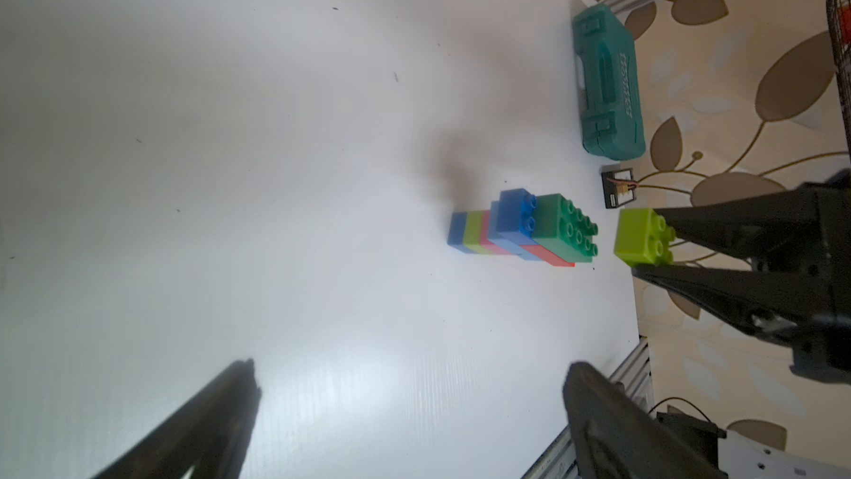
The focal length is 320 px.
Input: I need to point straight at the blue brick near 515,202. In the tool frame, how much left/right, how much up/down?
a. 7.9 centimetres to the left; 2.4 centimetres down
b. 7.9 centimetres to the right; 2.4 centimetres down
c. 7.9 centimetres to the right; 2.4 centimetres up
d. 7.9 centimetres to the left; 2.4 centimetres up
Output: b
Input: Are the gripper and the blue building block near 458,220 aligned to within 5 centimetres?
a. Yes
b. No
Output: b
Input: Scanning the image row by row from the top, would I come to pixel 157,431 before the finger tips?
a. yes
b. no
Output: b
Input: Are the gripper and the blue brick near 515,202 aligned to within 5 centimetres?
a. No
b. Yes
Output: a
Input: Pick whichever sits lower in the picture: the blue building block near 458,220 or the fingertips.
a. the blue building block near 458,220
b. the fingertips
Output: b
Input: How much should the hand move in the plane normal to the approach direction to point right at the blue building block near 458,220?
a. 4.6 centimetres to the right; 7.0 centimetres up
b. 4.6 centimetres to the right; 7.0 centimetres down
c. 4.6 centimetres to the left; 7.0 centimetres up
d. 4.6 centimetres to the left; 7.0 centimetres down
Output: b
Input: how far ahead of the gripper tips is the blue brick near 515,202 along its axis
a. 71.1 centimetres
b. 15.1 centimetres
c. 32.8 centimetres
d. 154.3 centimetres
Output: b
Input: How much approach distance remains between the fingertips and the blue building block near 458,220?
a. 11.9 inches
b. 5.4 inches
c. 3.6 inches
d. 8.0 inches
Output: d
